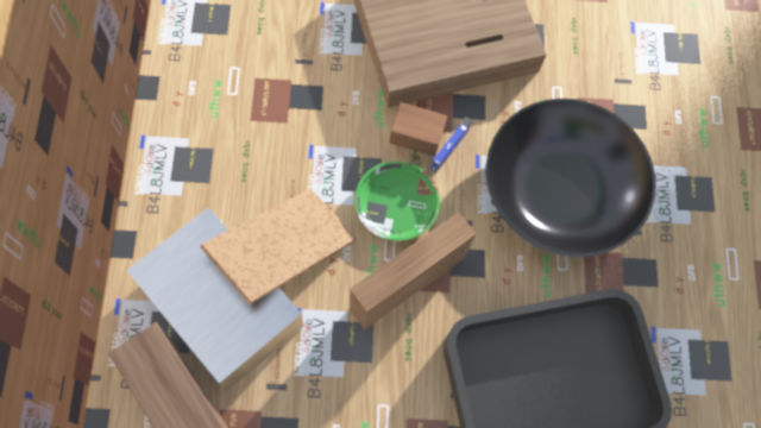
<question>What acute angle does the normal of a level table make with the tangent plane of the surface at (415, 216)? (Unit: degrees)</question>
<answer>89°</answer>
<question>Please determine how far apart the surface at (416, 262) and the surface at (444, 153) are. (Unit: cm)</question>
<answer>13.7 cm</answer>
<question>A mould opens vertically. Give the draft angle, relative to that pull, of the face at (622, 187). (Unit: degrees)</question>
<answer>56°</answer>
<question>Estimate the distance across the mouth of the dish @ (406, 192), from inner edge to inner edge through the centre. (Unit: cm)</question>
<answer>7.7 cm</answer>
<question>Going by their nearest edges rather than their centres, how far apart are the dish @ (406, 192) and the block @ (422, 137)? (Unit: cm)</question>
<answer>2.0 cm</answer>
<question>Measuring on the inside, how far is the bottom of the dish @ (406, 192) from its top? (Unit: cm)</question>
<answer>1.2 cm</answer>
